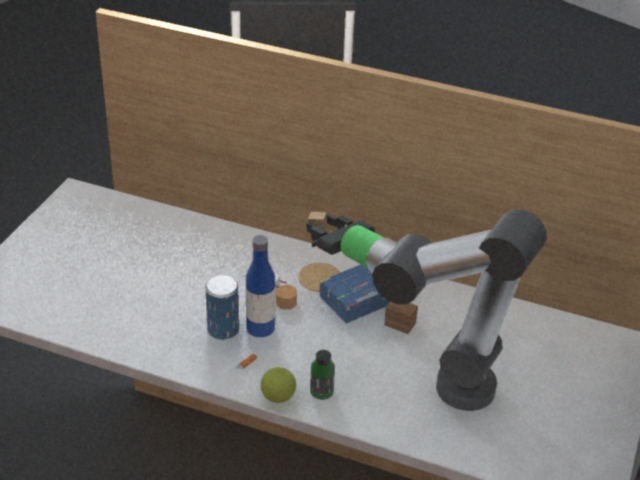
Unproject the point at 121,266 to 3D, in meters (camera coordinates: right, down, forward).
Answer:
(-0.435, 0.058, 2.418)

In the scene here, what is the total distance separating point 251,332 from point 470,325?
0.480 m

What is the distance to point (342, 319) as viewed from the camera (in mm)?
2301

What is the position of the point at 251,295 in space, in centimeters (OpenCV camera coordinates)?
(-13.6, 11.0, 219.0)

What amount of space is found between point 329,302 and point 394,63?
2919mm

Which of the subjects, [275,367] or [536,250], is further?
[275,367]

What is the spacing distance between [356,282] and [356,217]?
385 mm

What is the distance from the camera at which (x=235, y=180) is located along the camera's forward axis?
2.763 m

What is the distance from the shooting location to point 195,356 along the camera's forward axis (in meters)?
2.206

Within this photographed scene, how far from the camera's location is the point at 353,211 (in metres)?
2.679

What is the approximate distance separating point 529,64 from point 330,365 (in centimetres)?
333.1

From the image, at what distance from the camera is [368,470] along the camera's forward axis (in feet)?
10.467

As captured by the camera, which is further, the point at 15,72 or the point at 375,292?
the point at 15,72

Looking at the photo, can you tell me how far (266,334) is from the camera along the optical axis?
225.3cm

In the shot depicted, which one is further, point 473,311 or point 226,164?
point 226,164

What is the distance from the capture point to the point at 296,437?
325.6cm

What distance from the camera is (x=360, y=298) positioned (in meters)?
2.290
